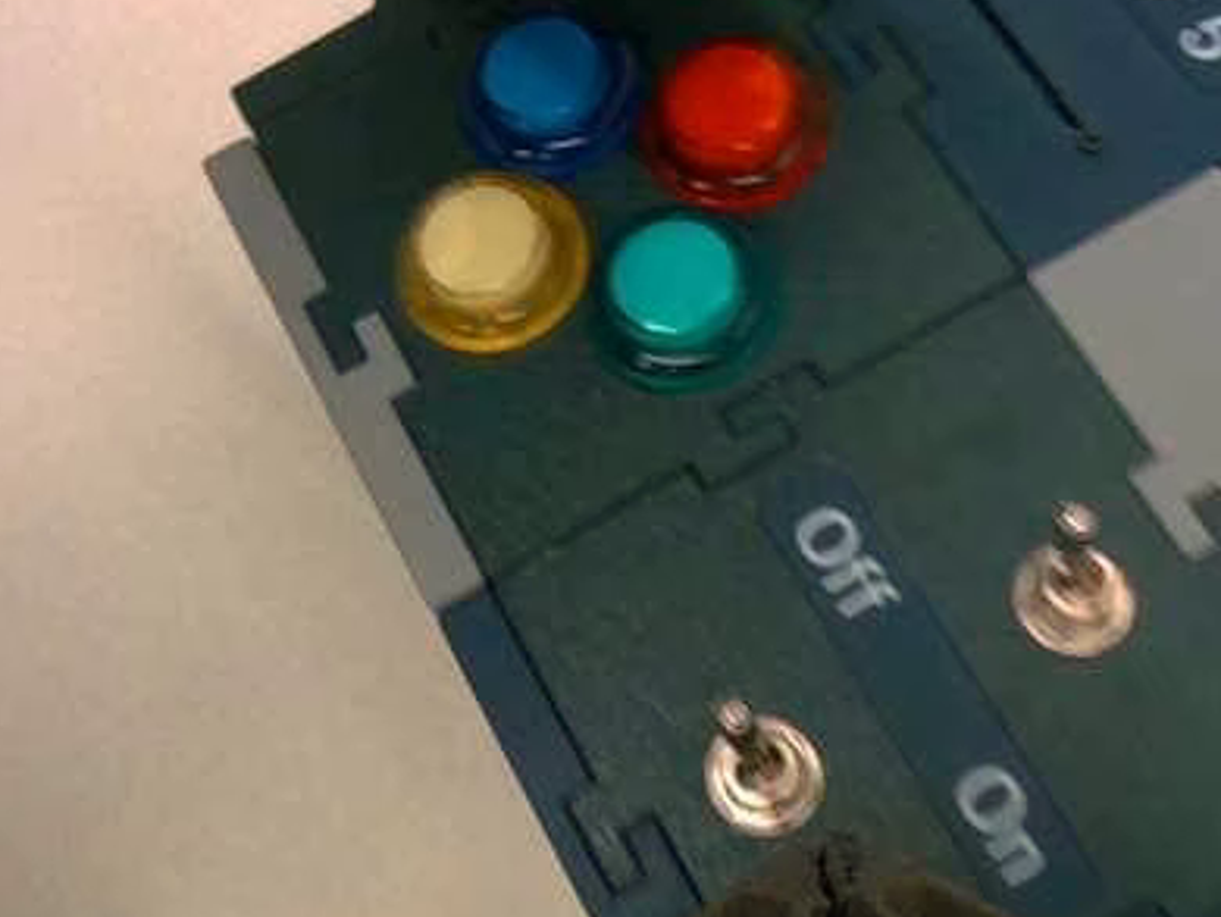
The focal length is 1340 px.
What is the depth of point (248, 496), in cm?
31.6
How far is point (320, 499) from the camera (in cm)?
31.4
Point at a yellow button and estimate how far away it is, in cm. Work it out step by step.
Position in the image: (499, 258)
Edge pixels: (401, 245), (582, 282)
Span in the image = sqrt((582 - 401)^2 + (282 - 245)^2) = 185 px
Real span: about 3.0 cm
Depth = focal length * real span / span in the image = 1340 * 3.0 / 185 = 21.7 cm
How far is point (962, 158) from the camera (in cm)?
21.9
